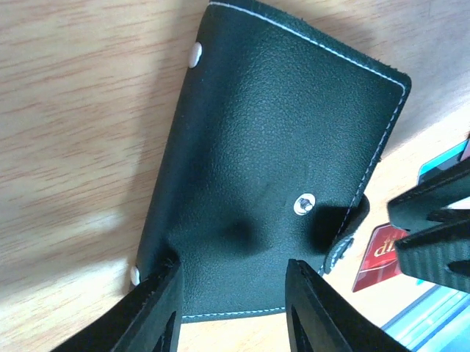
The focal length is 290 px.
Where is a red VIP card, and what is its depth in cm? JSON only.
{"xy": [379, 267], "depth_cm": 19.8}
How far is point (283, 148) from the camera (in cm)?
8.9
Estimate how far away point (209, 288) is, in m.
0.102
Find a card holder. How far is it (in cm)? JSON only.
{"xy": [286, 115], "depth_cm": 8.5}
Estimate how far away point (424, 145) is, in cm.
16.2
